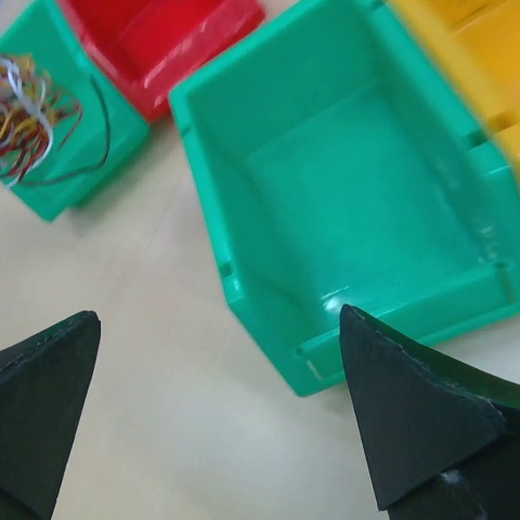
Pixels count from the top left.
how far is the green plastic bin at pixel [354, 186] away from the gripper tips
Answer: 6.0 in.
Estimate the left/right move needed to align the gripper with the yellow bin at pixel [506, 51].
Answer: 6.1 in to the right.
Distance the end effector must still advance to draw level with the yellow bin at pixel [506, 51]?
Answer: 6.1 in.
